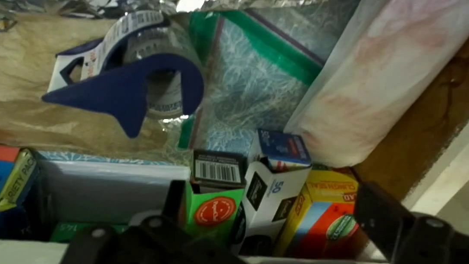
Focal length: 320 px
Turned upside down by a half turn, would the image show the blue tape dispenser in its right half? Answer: yes
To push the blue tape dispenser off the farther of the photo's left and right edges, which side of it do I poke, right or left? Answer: left
